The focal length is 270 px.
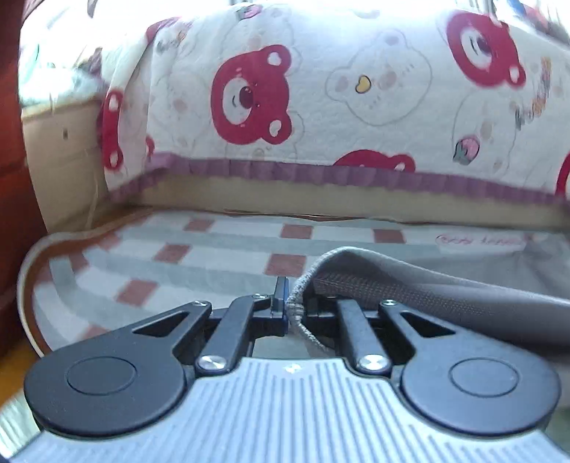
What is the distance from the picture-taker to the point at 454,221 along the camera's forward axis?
61.0cm

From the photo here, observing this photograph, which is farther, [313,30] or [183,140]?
[183,140]

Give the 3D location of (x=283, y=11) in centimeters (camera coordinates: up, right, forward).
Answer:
(52.4, -0.7, 50.4)

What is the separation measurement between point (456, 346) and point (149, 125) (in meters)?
0.701

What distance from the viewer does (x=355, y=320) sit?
83 millimetres

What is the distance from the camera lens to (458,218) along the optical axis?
1.980 feet

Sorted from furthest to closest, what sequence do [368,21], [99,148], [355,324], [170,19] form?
[99,148], [170,19], [368,21], [355,324]

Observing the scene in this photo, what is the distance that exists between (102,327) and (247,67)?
612mm

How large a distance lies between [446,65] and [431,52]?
0.149ft

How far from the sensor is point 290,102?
1.874 ft

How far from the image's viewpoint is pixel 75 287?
0.432 meters

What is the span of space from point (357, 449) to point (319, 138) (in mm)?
614

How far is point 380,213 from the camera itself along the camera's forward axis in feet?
2.117

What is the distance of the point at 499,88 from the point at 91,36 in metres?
1.341

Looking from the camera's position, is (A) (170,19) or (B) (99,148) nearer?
(A) (170,19)

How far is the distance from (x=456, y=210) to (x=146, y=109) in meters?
0.851

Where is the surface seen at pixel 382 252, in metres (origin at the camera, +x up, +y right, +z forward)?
(-0.043, 0.196, 0.530)

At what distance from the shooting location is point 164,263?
51.9cm

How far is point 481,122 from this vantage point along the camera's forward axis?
0.488 m

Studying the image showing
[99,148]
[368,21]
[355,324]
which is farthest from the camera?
[99,148]

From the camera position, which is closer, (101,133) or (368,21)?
(368,21)

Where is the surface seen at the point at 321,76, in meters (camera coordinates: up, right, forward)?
(0.340, 0.080, 0.534)

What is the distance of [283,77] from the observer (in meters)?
0.551
